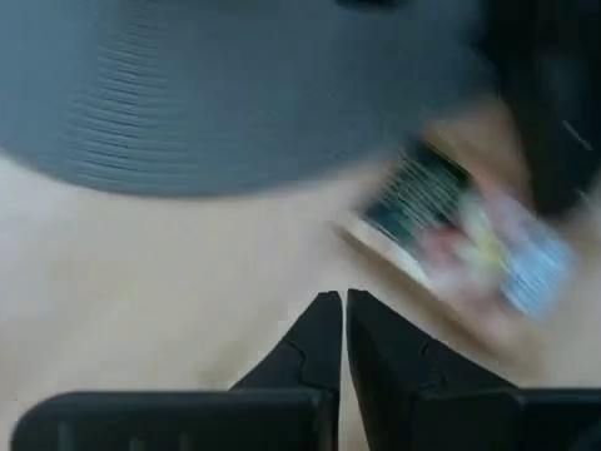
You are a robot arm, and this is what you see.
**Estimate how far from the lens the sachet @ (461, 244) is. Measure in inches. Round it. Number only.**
6

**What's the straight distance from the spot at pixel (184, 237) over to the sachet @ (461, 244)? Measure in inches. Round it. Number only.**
4

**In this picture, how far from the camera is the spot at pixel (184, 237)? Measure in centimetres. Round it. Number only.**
16

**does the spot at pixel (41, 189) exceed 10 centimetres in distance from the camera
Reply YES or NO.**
YES

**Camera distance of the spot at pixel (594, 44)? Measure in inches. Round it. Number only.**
6

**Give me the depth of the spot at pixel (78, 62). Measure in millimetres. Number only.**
196

